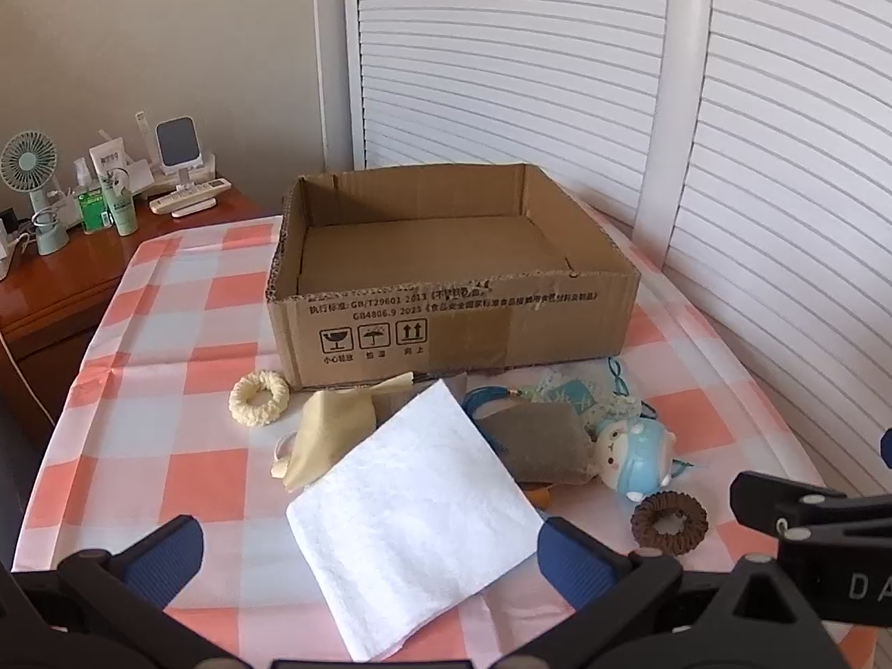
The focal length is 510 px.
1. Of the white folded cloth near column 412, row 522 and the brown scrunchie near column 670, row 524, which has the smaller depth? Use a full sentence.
Comparing the white folded cloth near column 412, row 522 with the brown scrunchie near column 670, row 524, the nearer to the camera is the white folded cloth.
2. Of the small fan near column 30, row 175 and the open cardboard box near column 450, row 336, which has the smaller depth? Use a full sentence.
Comparing the small fan near column 30, row 175 with the open cardboard box near column 450, row 336, the nearer to the camera is the open cardboard box.
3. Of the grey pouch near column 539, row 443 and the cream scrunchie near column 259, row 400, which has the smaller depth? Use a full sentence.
Comparing the grey pouch near column 539, row 443 with the cream scrunchie near column 259, row 400, the nearer to the camera is the grey pouch.
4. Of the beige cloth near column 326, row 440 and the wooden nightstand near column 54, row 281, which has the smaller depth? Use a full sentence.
Comparing the beige cloth near column 326, row 440 with the wooden nightstand near column 54, row 281, the nearer to the camera is the beige cloth.
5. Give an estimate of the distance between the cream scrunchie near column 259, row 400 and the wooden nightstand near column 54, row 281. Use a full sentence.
Measured point to point, the cream scrunchie near column 259, row 400 and the wooden nightstand near column 54, row 281 are 51.1 centimetres apart.
